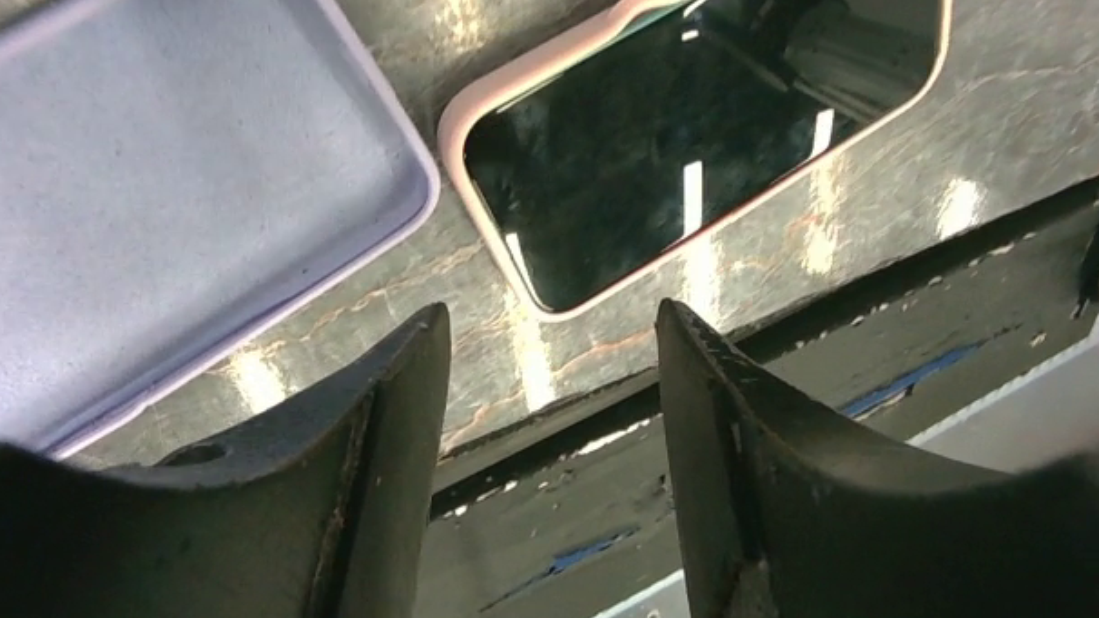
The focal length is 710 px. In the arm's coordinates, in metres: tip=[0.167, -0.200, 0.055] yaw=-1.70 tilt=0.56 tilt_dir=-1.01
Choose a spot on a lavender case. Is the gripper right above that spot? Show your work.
Lavender case: pixel (196, 151)
Where the gripper would land: (490, 236)
Offset right in the image ≈ -0.059 m
Offset up in the image ≈ 0.034 m
Image right, in the arm's axes = (cos(yaw), sin(yaw)) = (cos(-1.70), sin(-1.70)) = (-0.129, -0.992)
Image up, in the arm's axes = (-sin(yaw), cos(yaw)) = (0.992, -0.129)
Move = offset right × image right + offset up × image up = -0.059 × (-0.129, -0.992) + 0.034 × (0.992, -0.129) = (0.041, 0.054) m
New position = tip + move = (0.167, -0.200) + (0.041, 0.054) = (0.208, -0.146) m
Distance to move = √(0.041² + 0.054²) = 0.068 m
Lined up (within 0.02 m)? 0.068 ≥ 0.02, so no
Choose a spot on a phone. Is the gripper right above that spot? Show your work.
Phone: pixel (632, 135)
Where the gripper would land: (490, 236)
Offset right in the image ≈ 0.040 m
Offset up in the image ≈ 0.020 m
Image right, in the arm's axes = (cos(yaw), sin(yaw)) = (cos(-1.70), sin(-1.70)) = (-0.129, -0.992)
Image up, in the arm's axes = (-sin(yaw), cos(yaw)) = (0.992, -0.129)
Move = offset right × image right + offset up × image up = 0.040 × (-0.129, -0.992) + 0.020 × (0.992, -0.129) = (0.015, -0.042) m
New position = tip + move = (0.167, -0.200) + (0.015, -0.042) = (0.182, -0.242) m
Distance to move = √(0.015² + (-0.042)²) = 0.045 m
Lined up (within 0.02 m)? 0.045 ≥ 0.02, so no
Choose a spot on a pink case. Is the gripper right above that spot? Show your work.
Pink case: pixel (543, 62)
Where the gripper would land: (490, 236)
Offset right in the image ≈ 0.016 m
Offset up in the image ≈ 0.042 m
Image right, in the arm's axes = (cos(yaw), sin(yaw)) = (cos(-1.70), sin(-1.70)) = (-0.129, -0.992)
Image up, in the arm's axes = (-sin(yaw), cos(yaw)) = (0.992, -0.129)
Move = offset right × image right + offset up × image up = 0.016 × (-0.129, -0.992) + 0.042 × (0.992, -0.129) = (0.040, -0.021) m
New position = tip + move = (0.167, -0.200) + (0.040, -0.021) = (0.207, -0.221) m
Distance to move = √(0.040² + (-0.021)²) = 0.045 m
Lined up (within 0.02 m)? 0.045 ≥ 0.02, so no
